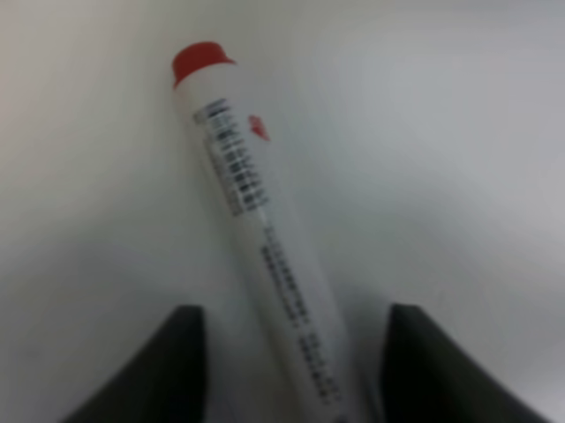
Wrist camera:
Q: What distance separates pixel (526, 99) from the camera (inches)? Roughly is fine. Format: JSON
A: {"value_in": 5}
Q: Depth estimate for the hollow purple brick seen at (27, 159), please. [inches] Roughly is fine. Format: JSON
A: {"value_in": null}
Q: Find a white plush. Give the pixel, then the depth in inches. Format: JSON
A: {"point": null, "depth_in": null}
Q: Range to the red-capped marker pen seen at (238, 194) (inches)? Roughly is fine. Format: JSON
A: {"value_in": 5}
